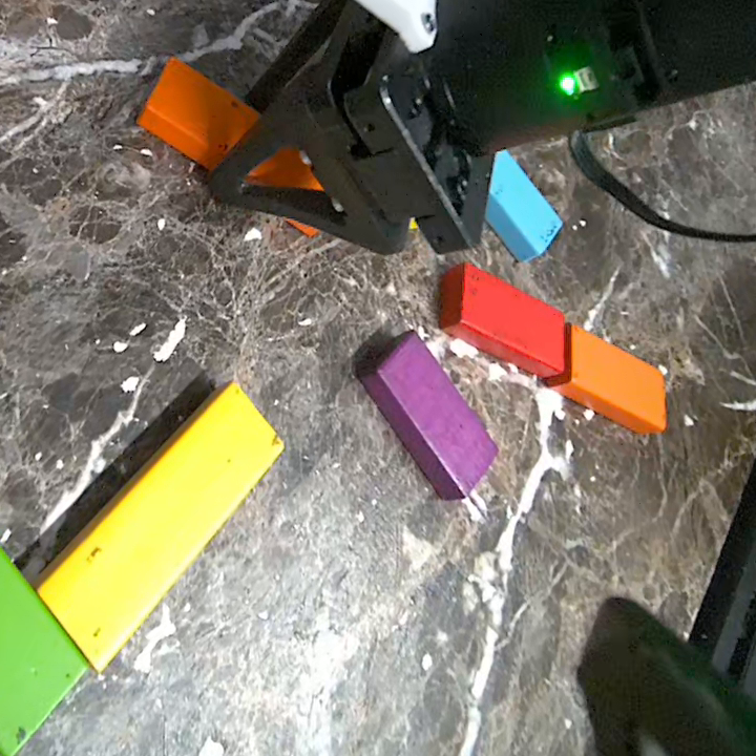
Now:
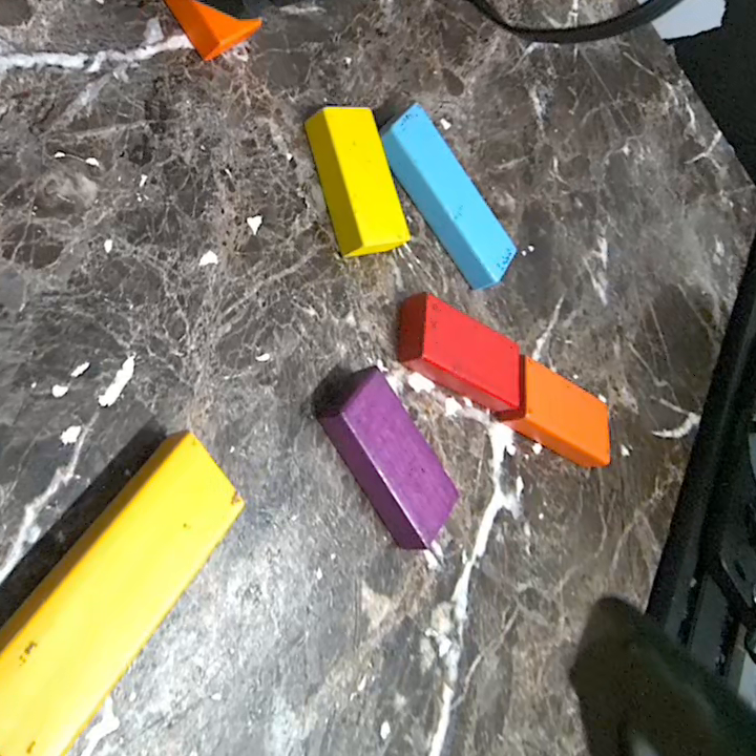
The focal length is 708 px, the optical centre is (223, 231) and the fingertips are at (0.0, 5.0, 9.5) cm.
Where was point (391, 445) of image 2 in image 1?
[428, 402]
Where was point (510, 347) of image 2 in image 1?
[556, 316]
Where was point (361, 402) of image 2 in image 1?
[398, 362]
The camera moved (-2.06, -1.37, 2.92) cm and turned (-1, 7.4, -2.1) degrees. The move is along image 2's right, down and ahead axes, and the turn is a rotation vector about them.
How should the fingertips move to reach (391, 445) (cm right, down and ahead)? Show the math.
Match in image 1: (428, 402)
Lens distortion: small
With the camera's turn undone = (428, 402) rotated by (1, -7.4, 2.1) degrees = (325, 390)
Shift in x = 325 - 391 = -66 px
Pixels from centre = 325 - 223 = 102 px
Depth = (focal length · move right - pixels from centre · move ahead) / shift = (708 · (-2.06) - 102 · 2.92) / (-66) = (-1458.48 - 297.84) / (-66) = -1756.32 / (-66) = 26.6 cm
Right of the camera ≈ 6.3 cm
Down from the camera ≈ 7.6 cm
From the fingertips = (right, down, depth) - fingertips = (6.3, 7.6, 26.6) - (0.0, 5.0, 9.5) = (6.3, 2.6, 17.1) cm
Would closing now pinch that exact spot? no
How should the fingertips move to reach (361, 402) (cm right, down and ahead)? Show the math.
Match in image 1: (398, 362)
Lens distortion: small
With the camera's turn undone = (398, 362) rotated by (1, -7.4, 2.1) degrees = (299, 351)
Shift in x = 299 - 361 = -62 px
Pixels from centre = 299 - 223 = 76 px
Depth = (focal length · move right - pixels from centre · move ahead) / shift = (708 · (-2.06) - 76 · 2.92) / (-62) = (-1458.48 - 221.92) / (-62) = -1680.4 / (-62) = 27.1 cm
Right of the camera ≈ 5.3 cm
Down from the camera ≈ 6.2 cm
From the fingertips = (right, down, depth) - fingertips = (5.3, 6.2, 27.1) - (0.0, 5.0, 9.5) = (5.3, 1.2, 17.6) cm
Would closing now pinch that exact spot? no
